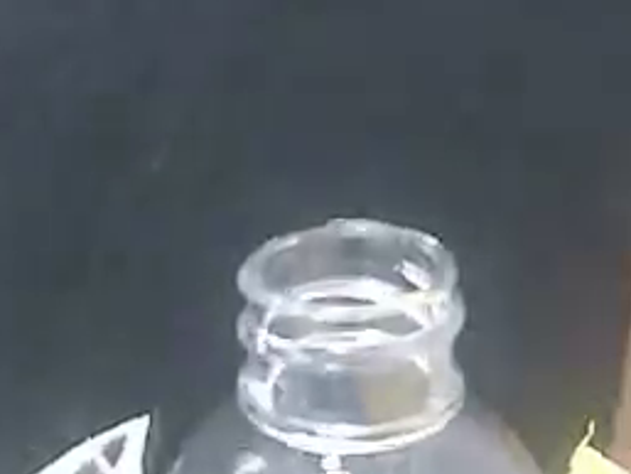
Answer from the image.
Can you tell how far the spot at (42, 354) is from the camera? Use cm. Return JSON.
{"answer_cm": 26.2}
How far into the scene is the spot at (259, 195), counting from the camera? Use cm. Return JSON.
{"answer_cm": 29.2}
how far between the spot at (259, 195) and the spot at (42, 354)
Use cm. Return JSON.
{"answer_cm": 7.0}
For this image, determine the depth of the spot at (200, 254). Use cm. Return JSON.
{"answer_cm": 28.1}
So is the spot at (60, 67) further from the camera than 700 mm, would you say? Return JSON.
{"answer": false}
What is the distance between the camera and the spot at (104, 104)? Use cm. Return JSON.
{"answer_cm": 29.8}
